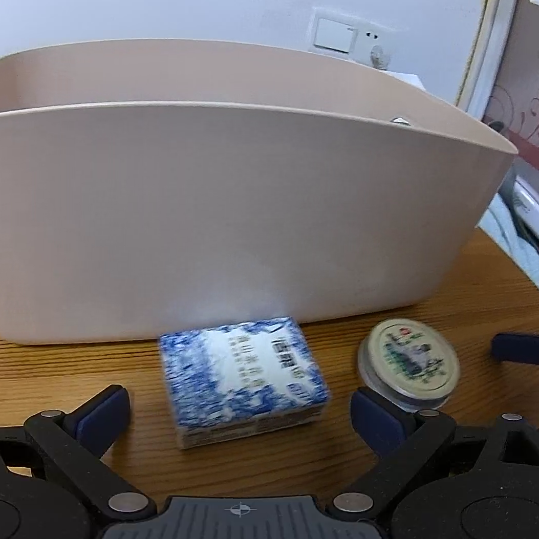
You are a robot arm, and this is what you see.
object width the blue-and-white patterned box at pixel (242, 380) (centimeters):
6.3
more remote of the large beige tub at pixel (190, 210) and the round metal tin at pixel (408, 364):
round metal tin
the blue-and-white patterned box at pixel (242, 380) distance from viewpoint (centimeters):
14.9
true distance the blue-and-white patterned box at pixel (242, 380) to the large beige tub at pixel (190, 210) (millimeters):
69
